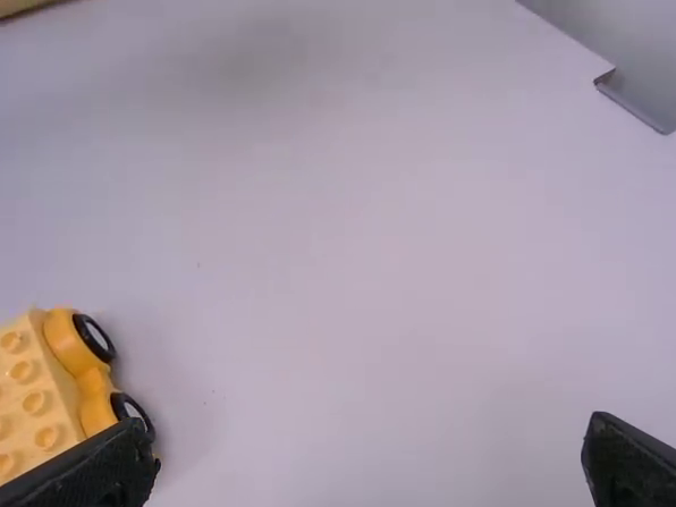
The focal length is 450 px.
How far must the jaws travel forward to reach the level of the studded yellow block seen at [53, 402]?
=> 6.4 cm.
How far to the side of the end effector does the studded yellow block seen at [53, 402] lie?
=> 12.4 cm left.
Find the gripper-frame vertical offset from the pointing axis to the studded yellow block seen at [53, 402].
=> 4.8 cm down.
